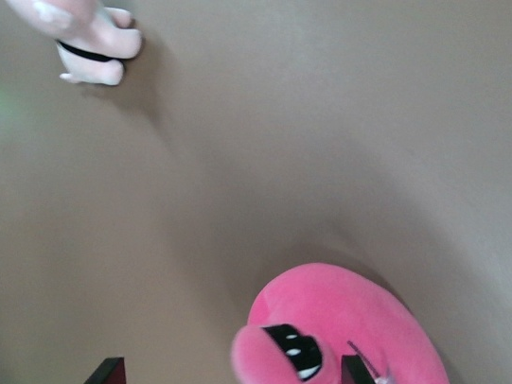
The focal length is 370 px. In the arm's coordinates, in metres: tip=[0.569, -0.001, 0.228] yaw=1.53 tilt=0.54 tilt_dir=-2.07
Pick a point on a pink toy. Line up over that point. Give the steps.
Pink toy: pixel (317, 314)
Where the gripper would land: (280, 341)
Offset right in the picture ≈ 0.004 m
Offset up in the picture ≈ 0.010 m
Picture right, in the arm's axes = (cos(yaw), sin(yaw)) = (cos(1.53), sin(1.53)) = (0.041, 0.999)
Picture up, in the arm's axes = (-sin(yaw), cos(yaw)) = (-0.999, 0.041)
Move = offset right × picture right + offset up × picture up = 0.004 × (0.041, 0.999) + 0.010 × (-0.999, 0.041) = (-0.010, 0.004) m
Goal = tip + move = (0.569, -0.001) + (-0.010, 0.004) = (0.559, 0.003) m
Length of the move = √((-0.010)² + 0.004²) = 0.011 m
Lined up before moving (within 0.02 m)? 0.011 < 0.02, so yes
